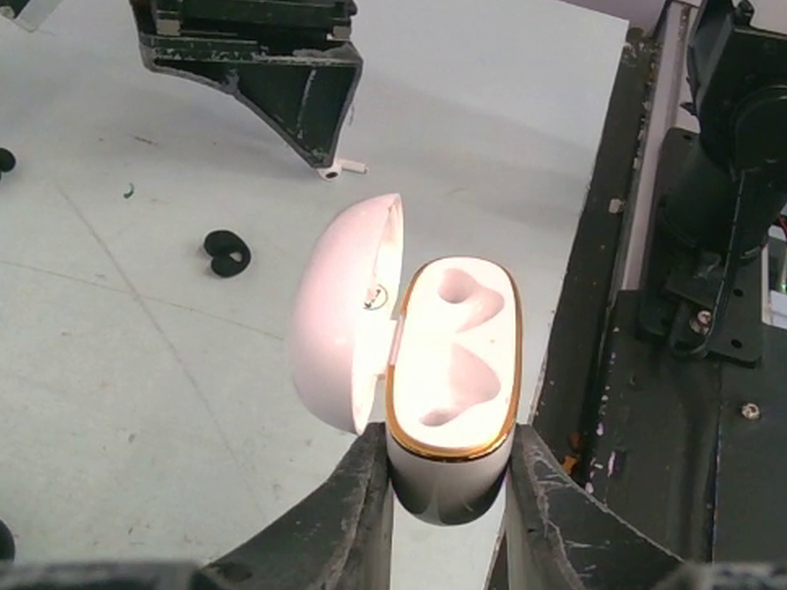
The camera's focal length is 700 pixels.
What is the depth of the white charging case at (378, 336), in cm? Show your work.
Actual size ≈ 4.2 cm
Edges: (300, 282), (513, 429)
Size in pixels = √((513 - 300)² + (429 - 282)²) = 259 px
Depth = focal length · actual size / size in pixels = 700 · 4.2 / 259 = 11.4 cm
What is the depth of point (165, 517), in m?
0.29
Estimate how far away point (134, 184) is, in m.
0.40
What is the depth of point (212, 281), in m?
0.37
